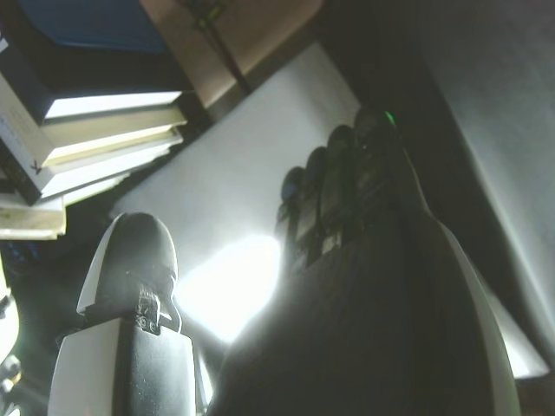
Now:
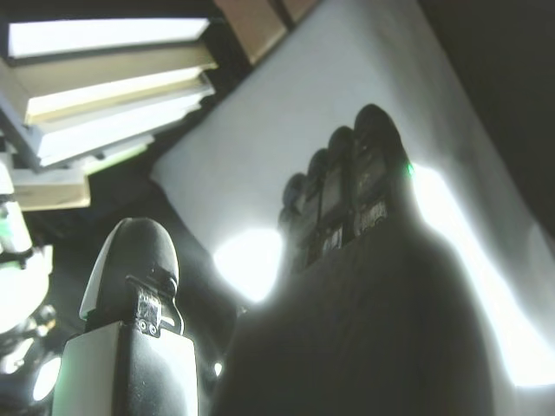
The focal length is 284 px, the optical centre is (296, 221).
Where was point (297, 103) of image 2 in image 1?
[252, 149]
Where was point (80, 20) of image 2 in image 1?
[96, 95]
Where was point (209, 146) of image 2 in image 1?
[173, 184]
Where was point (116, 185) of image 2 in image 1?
[77, 223]
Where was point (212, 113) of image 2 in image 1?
[178, 156]
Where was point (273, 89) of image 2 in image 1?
[231, 138]
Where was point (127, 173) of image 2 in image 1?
[89, 211]
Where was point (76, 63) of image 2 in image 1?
[85, 122]
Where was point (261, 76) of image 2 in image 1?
[221, 128]
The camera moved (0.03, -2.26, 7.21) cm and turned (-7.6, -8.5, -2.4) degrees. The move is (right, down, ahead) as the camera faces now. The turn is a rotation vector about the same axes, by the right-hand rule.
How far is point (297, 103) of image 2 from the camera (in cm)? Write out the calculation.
Match in image 1: (252, 149)
Lens distortion: small
Without the rotation = (252, 149) rotated by (7.6, 8.5, 2.4) degrees = (297, 107)
Parallax in y = 107 - 103 = 4 px, too small to triangulate
Depth ≈ 35.1 cm
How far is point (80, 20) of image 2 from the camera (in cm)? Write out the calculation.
Match in image 1: (96, 95)
Lens distortion: too large to triangulate
Depth ≈ 14.8 cm
